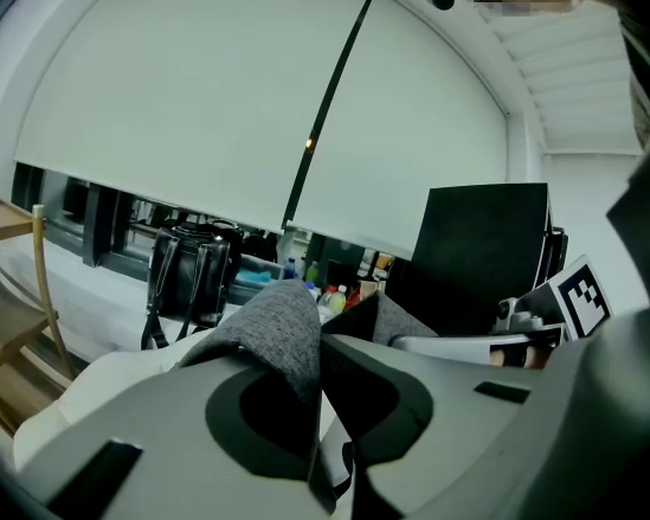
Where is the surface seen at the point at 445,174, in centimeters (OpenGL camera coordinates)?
(68.1, 46.4, -82.9)

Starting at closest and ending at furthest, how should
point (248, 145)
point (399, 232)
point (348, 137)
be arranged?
1. point (248, 145)
2. point (348, 137)
3. point (399, 232)

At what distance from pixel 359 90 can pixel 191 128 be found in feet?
2.237

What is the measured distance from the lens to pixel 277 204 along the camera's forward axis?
59.0cm

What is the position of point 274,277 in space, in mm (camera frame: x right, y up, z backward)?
(-340, -122, -1169)

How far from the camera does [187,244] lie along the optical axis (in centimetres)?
44.2

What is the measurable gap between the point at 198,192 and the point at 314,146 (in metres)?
0.441

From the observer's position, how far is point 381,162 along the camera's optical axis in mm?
683

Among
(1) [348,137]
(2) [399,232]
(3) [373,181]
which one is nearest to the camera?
(1) [348,137]

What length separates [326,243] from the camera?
1238mm

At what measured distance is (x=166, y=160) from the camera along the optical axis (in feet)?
1.370

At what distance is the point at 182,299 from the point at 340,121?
85.0 cm

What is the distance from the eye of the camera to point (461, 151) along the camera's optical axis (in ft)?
2.761

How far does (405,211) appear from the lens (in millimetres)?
785

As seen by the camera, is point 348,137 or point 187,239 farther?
point 348,137

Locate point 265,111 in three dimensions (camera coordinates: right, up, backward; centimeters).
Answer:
(-20.5, 51.6, -48.6)

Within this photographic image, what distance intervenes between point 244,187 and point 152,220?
1.063 m

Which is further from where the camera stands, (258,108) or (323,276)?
(323,276)

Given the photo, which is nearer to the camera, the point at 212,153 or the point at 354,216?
the point at 212,153

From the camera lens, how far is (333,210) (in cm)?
66.7

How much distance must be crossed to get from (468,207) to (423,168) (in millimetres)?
505

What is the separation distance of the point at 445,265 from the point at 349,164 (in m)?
0.500

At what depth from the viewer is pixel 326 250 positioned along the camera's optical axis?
1.242 metres
